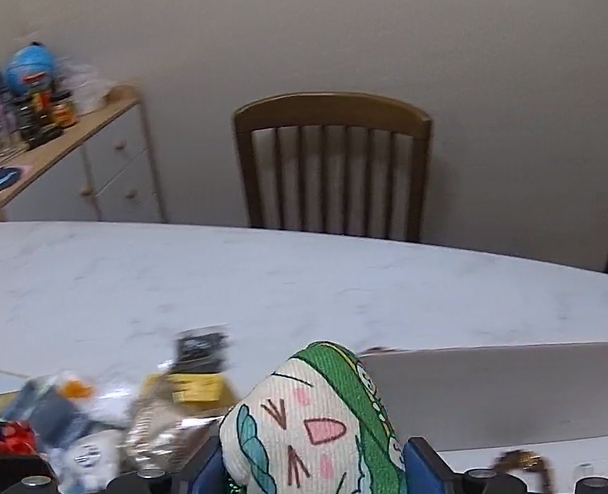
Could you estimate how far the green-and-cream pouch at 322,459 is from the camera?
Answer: 4.6 inches, roughly.
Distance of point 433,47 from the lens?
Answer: Depth: 44.4 inches.
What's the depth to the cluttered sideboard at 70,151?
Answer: That's 40.4 inches.
